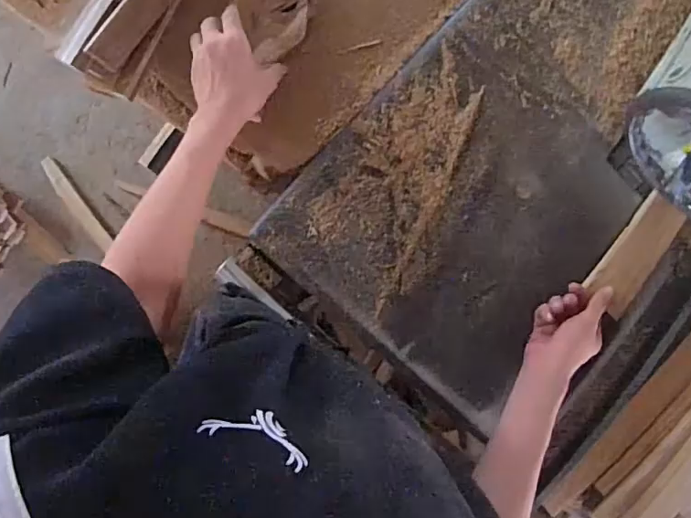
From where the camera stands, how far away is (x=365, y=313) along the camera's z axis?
640 mm

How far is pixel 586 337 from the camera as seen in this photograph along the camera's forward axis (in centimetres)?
57.9

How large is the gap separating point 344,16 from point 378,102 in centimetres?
12.3

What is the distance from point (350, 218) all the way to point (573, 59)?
359 mm

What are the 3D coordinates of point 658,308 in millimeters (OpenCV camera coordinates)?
(385, 69, 616)

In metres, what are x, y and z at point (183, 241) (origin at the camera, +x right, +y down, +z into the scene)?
(-0.137, -0.014, 0.461)

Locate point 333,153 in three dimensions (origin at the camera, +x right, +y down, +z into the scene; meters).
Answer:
(-0.014, -0.122, 0.643)

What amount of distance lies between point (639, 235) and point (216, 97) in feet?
1.730

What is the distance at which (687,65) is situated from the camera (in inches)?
20.83

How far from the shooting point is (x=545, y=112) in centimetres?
65.4

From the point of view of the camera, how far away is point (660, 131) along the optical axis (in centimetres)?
58.0

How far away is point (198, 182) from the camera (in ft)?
1.605

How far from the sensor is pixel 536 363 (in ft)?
1.844

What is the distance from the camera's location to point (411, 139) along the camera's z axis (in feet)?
2.117

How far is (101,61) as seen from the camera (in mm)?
571

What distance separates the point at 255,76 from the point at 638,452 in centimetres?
66.1

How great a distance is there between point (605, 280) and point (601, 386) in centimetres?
12.9

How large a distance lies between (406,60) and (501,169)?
0.584 ft
